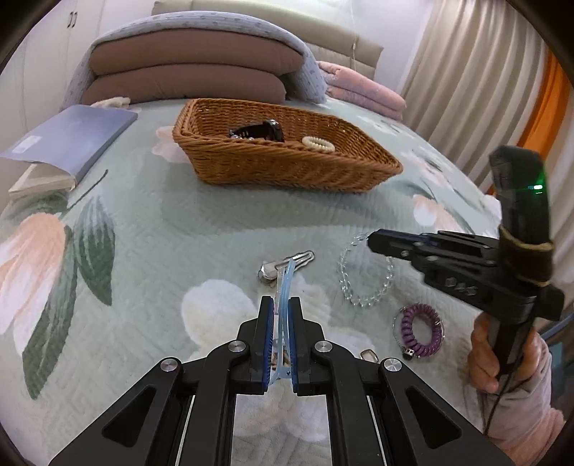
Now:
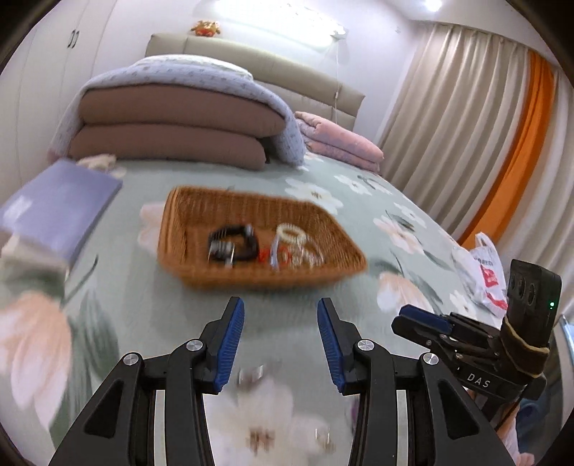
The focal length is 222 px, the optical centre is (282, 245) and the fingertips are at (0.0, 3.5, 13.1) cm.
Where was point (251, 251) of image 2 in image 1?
[276, 140]
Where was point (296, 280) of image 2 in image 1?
[327, 168]
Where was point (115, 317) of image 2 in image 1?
[117, 214]
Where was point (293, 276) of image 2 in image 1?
[325, 156]
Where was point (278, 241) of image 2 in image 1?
[304, 142]
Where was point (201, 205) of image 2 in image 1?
[220, 114]
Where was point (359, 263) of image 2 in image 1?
[394, 165]
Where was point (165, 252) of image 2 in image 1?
[180, 131]
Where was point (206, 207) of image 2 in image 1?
[226, 116]
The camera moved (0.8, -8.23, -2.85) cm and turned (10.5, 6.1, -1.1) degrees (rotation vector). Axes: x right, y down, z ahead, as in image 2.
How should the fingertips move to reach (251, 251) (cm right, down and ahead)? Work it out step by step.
In image 1: (276, 140)
Lens distortion: too large to triangulate
Depth by eye: about 27.5 cm
Right of the camera = (x - centre x) * depth / focal length = (251 - 282) * 27.5 / 222 = -3.8 cm
Down from the camera = (y - centre y) * depth / focal length = (251 - 245) * 27.5 / 222 = 0.7 cm
From the fingertips = (right, down, depth) - fingertips = (-3.8, 0.7, 27.5) - (0.0, 3.5, 13.1) = (-3.8, -2.8, 14.4) cm
Is that point where the fingertips would close? no
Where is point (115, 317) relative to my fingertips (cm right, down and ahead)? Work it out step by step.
In image 1: (117, 214)
Lens distortion: too large to triangulate
Depth by eye: about 18.3 cm
Right of the camera: about -18.4 cm
Down from the camera: about 7.9 cm
From the fingertips = (right, down, depth) - fingertips = (-18.4, 7.9, 18.3) - (0.0, 3.5, 13.1) = (-18.4, 4.4, 5.2) cm
Is that point where the fingertips would close? no
